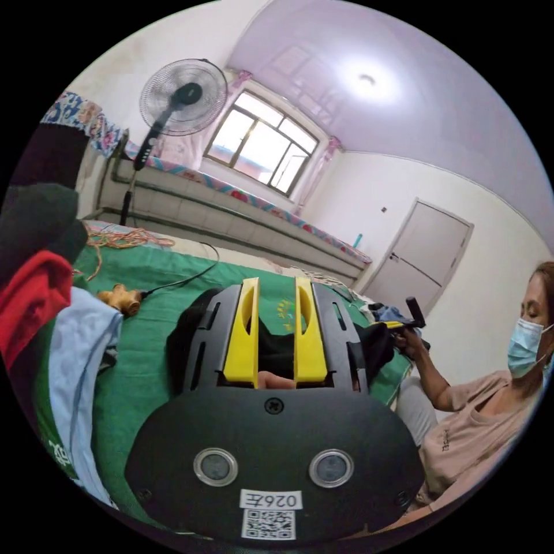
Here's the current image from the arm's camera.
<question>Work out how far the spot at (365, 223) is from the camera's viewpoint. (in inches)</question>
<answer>The camera is 121.5 inches from the spot at (365, 223).</answer>
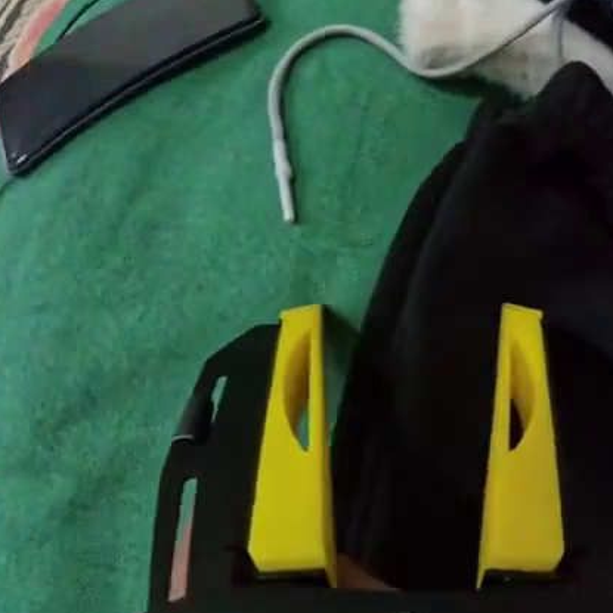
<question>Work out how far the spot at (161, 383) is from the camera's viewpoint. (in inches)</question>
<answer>The camera is 8.2 inches from the spot at (161, 383).</answer>
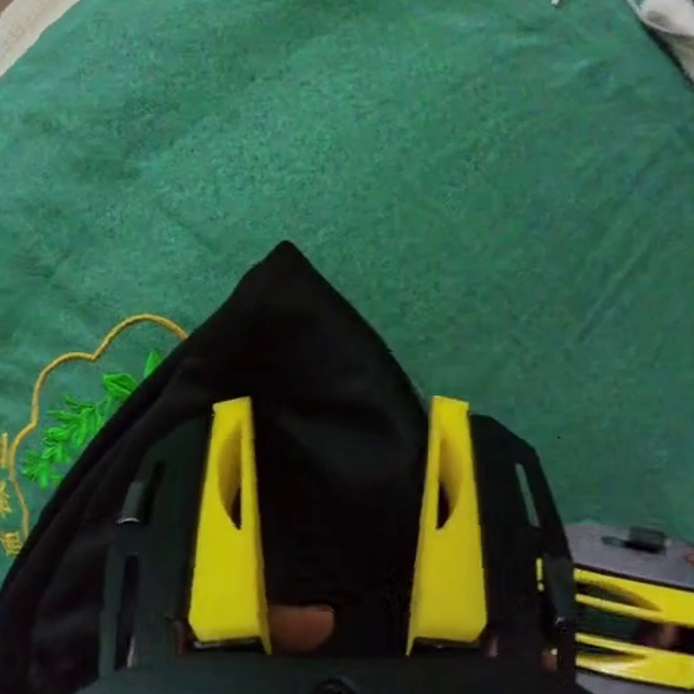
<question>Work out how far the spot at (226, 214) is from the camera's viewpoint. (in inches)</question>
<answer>The camera is 8.2 inches from the spot at (226, 214).</answer>
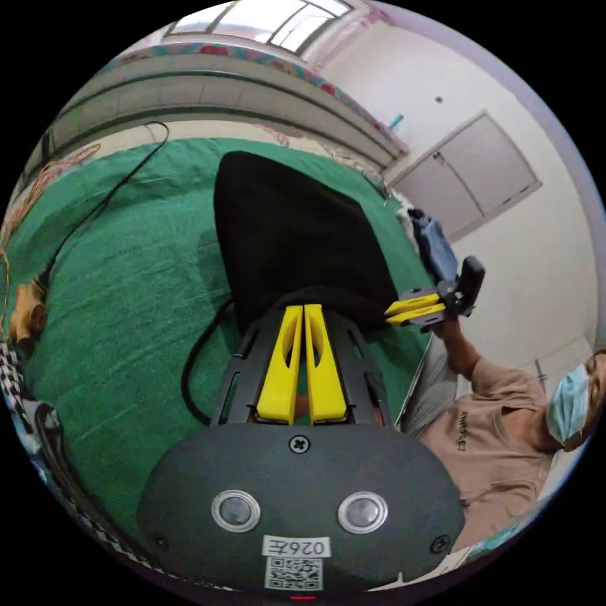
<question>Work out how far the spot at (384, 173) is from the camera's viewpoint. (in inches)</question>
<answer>The camera is 85.5 inches from the spot at (384, 173).</answer>
